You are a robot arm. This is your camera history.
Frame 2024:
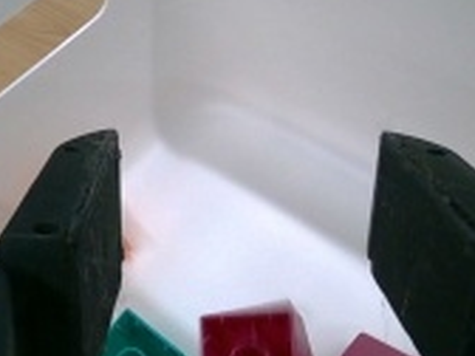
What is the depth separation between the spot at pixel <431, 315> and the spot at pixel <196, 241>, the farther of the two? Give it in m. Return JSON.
{"value_m": 0.200}

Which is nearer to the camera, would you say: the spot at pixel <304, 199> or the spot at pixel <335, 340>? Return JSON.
{"value": "spot at pixel <335, 340>"}

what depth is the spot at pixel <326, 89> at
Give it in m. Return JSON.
{"value_m": 0.280}

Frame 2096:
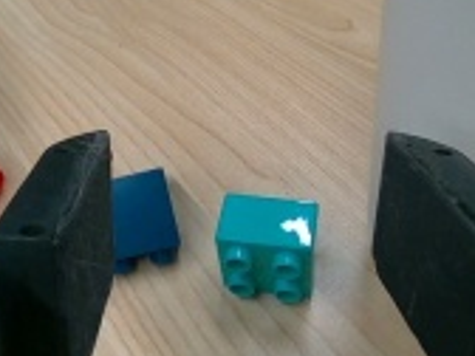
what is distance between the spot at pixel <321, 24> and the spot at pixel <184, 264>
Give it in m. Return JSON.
{"value_m": 0.154}

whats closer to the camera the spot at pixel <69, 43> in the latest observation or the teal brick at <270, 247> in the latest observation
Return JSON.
{"value": "teal brick at <270, 247> in the latest observation"}

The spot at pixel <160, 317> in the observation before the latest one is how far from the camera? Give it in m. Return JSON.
{"value_m": 0.267}

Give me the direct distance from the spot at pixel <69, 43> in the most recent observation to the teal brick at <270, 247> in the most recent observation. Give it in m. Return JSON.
{"value_m": 0.189}

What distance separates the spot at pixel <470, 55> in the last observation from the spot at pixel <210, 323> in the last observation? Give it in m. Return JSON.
{"value_m": 0.132}

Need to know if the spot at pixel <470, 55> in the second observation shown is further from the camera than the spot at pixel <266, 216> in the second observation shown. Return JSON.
{"value": false}

